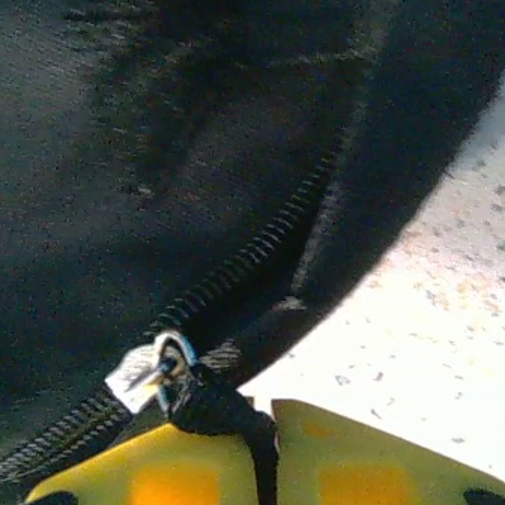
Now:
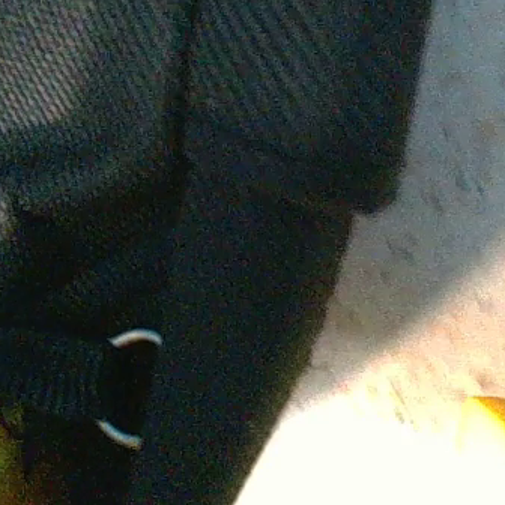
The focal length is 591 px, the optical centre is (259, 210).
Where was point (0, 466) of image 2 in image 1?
on the gripper
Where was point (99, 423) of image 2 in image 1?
moved
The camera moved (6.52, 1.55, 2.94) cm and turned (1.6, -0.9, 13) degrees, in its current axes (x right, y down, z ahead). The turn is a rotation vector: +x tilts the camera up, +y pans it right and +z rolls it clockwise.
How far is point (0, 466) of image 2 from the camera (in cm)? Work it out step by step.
In image 1: it moves with the camera, so can't triangulate
Estimated depth: about 7.0 cm
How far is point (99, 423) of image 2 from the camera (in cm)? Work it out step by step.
In image 1: it moved, so can't triangulate
Estimated depth: about 9.2 cm
